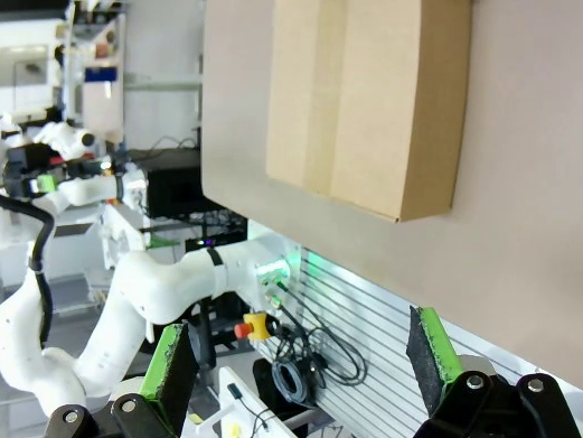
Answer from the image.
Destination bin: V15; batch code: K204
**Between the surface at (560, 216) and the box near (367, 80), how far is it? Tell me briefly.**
Measured in 3D, the distance from the box near (367, 80) to the surface at (560, 216) is 24.8 cm.

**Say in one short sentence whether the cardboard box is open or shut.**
The cardboard box is shut.

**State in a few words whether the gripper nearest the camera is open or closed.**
It is open.

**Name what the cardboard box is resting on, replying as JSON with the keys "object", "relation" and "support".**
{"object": "cardboard box", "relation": "on", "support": "beige tabletop"}

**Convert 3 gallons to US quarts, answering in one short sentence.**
Three US gallons equal 12 US quarts.

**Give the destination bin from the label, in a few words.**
Bin V15

